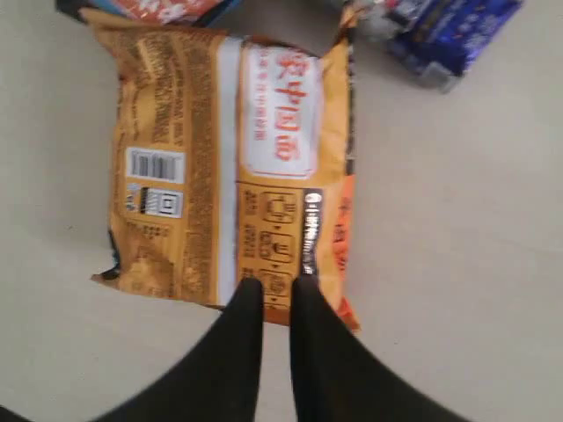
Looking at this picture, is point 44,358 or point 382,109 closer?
point 382,109

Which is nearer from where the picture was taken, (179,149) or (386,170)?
(179,149)

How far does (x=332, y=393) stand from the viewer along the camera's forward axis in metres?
0.07

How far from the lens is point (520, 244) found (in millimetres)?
241

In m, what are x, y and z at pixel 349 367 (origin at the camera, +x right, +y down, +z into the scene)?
(0.012, 0.030, 0.075)

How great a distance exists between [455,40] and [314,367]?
175 mm

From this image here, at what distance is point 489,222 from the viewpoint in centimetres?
24.3

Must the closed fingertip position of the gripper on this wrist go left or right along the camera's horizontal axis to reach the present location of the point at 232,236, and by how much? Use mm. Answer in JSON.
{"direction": "left", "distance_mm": 24}

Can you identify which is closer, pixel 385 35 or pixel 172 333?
pixel 385 35

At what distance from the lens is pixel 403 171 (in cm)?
25.1

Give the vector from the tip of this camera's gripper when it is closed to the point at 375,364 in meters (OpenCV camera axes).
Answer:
(0.017, -0.002, -0.043)

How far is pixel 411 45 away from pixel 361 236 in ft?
0.35

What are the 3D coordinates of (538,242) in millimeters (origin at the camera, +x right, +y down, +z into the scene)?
(141, 27, 239)

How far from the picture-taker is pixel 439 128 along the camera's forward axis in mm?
247

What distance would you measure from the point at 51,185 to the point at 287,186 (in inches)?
7.02

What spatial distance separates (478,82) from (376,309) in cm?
14.1

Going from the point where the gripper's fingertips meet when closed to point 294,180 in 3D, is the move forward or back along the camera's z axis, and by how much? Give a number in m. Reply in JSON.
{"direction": "forward", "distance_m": 0.091}

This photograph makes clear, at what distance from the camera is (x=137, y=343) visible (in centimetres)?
28.7

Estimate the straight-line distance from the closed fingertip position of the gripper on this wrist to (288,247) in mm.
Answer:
96

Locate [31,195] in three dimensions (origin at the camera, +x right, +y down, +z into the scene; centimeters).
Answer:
(-16.9, 0.2, 29.8)

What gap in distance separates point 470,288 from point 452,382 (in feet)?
0.18

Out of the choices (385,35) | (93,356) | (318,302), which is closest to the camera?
(318,302)

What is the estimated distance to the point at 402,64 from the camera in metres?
0.25

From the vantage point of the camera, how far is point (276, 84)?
0.671 ft

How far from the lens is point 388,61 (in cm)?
25.2

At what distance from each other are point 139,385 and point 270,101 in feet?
0.69

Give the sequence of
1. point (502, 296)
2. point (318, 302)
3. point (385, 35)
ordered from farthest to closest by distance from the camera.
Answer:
point (502, 296)
point (385, 35)
point (318, 302)
